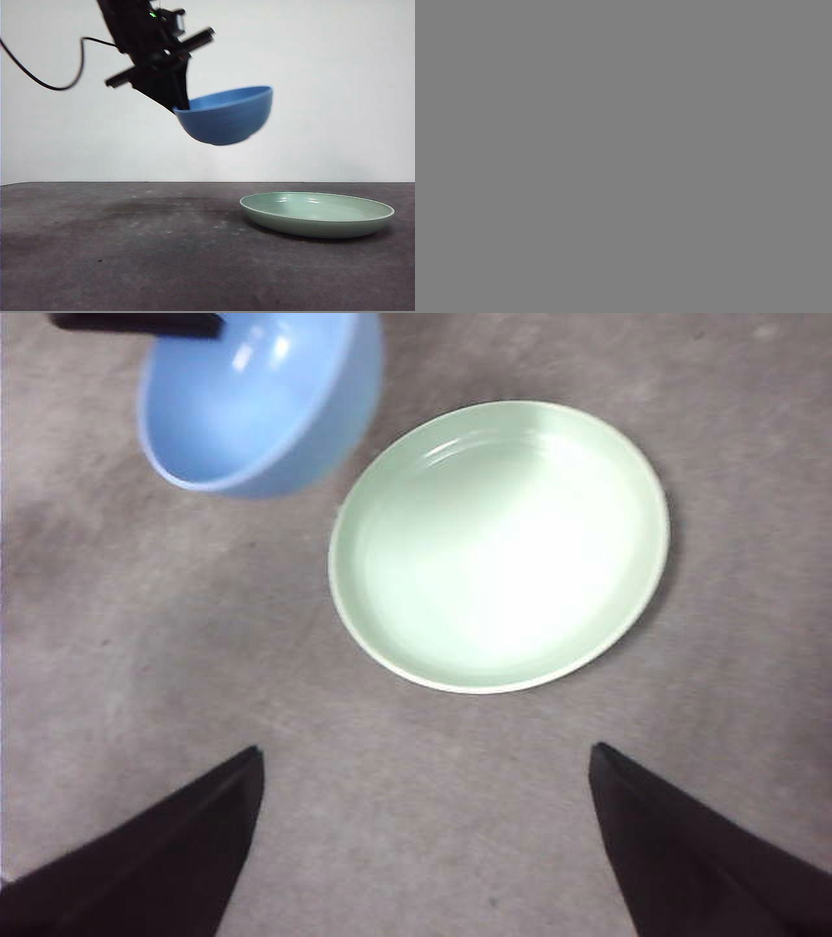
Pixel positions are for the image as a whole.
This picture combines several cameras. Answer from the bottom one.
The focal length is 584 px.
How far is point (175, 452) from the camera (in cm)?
31.2
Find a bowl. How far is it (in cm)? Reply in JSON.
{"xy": [254, 398], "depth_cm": 33.6}
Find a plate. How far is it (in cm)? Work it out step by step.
Pixel: (501, 547)
Edges: (343, 625), (652, 470)
Size in the image = √((652 − 343)² + (625 − 470)²) = 346 px
Physical size ≈ 20.2 cm
Distance = focal length × physical size / size in the image = 584 × 20.2 / 346 = 34.1 cm
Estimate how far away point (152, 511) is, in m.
0.456
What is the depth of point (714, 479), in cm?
35.9
